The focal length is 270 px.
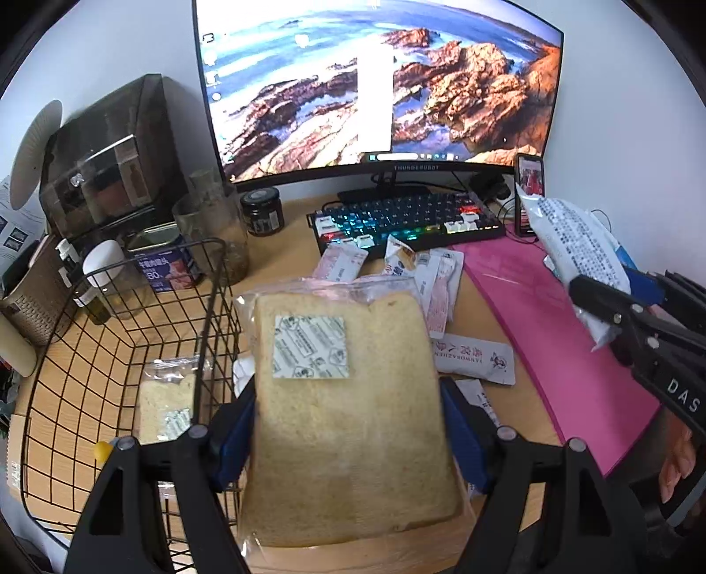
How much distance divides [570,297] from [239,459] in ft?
0.604

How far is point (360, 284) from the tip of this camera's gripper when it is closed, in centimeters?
4.5

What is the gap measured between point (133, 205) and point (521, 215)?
63.8 centimetres

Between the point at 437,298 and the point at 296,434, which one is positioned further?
the point at 437,298

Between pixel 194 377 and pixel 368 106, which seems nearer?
pixel 194 377

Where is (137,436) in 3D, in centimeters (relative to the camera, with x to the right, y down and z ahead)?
(-23.1, 14.8, 19.7)

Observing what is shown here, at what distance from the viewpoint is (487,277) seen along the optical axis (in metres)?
0.344

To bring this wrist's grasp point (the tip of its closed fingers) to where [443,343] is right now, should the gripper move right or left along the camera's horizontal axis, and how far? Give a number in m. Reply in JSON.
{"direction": "right", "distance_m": 0.098}

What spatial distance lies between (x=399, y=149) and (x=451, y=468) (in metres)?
0.374

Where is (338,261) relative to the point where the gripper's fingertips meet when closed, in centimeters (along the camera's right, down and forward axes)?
(-1.4, -8.1, 19.5)

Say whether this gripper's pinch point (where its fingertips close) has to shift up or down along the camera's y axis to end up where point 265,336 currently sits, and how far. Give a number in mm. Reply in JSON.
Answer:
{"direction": "up", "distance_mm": 19}

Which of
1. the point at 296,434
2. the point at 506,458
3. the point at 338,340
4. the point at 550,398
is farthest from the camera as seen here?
the point at 550,398

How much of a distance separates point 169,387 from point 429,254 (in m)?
0.364

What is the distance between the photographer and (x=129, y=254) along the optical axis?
280mm

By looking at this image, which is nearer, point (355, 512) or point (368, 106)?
point (355, 512)

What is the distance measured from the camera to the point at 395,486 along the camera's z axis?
0.080 meters

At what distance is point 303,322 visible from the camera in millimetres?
117

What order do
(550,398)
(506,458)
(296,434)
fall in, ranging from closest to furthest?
(506,458)
(296,434)
(550,398)

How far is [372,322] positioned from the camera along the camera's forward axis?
0.406 ft

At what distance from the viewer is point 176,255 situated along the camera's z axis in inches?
11.75

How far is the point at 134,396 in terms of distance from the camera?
0.750 ft

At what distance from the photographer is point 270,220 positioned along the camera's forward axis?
0.406 metres

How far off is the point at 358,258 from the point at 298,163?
15.2 cm

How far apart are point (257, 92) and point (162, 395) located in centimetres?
34.9

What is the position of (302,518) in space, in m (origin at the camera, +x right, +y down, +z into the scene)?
(-0.016, 0.074, 0.069)

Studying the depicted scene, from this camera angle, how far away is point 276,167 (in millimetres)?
319

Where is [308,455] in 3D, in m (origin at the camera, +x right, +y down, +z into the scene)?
(-0.015, 0.055, 0.084)
